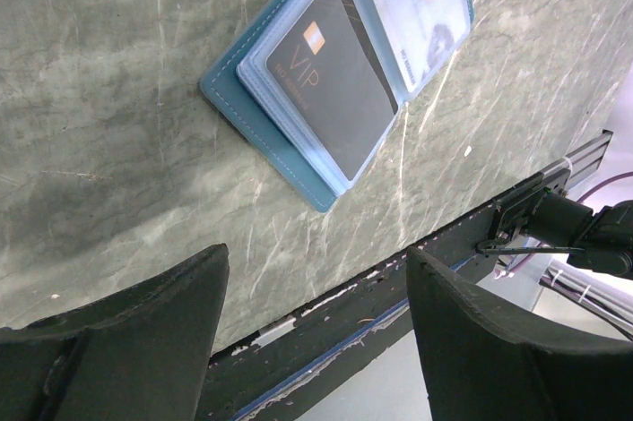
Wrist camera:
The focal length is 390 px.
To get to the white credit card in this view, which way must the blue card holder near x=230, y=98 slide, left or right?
right

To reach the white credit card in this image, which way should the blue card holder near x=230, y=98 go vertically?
up

